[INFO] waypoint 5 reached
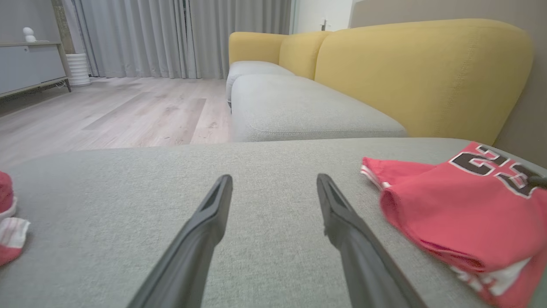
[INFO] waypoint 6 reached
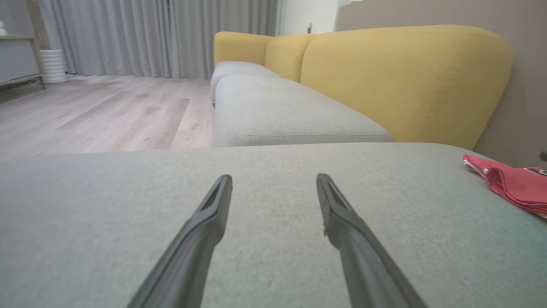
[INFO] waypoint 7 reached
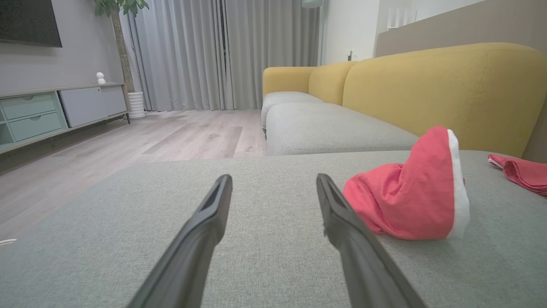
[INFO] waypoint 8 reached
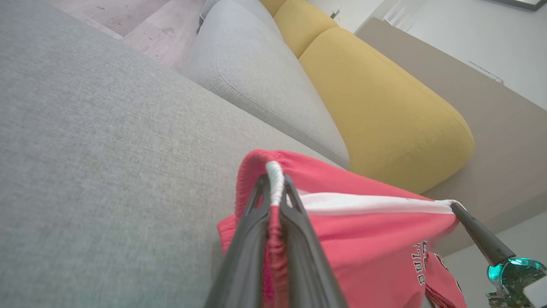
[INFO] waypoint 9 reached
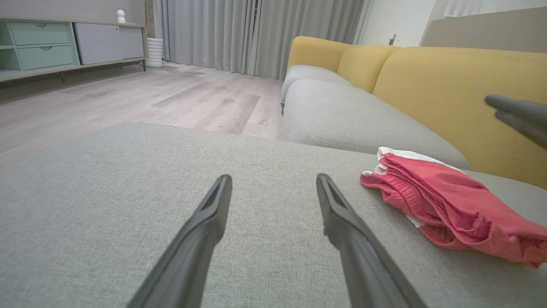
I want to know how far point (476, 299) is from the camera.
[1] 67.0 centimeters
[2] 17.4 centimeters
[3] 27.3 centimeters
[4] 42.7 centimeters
2
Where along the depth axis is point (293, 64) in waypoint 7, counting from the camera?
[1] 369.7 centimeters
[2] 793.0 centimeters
1
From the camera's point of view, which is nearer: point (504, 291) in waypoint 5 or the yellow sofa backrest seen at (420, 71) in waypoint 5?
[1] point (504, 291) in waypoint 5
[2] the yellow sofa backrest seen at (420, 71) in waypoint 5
1
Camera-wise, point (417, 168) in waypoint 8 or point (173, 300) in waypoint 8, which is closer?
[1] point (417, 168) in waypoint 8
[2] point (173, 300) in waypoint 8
2
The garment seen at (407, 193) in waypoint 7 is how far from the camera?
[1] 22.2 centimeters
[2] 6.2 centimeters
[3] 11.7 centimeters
1
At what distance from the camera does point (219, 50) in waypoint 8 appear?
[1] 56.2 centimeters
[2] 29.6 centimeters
1
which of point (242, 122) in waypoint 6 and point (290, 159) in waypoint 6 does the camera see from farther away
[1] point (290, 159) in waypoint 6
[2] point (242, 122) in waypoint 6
2
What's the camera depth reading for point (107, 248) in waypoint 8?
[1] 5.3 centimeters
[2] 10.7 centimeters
2
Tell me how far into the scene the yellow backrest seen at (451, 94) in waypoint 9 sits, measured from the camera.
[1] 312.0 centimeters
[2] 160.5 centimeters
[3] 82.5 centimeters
3
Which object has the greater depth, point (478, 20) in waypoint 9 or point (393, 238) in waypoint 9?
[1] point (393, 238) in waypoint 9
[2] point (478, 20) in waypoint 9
2
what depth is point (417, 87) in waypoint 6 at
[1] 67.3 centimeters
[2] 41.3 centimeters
1
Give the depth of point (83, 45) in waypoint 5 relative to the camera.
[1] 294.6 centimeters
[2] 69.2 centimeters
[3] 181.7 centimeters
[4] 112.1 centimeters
1
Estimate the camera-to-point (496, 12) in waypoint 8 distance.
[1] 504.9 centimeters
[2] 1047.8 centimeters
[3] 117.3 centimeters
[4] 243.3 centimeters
3
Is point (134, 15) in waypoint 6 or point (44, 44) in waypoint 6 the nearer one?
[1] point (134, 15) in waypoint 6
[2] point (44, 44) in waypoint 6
2
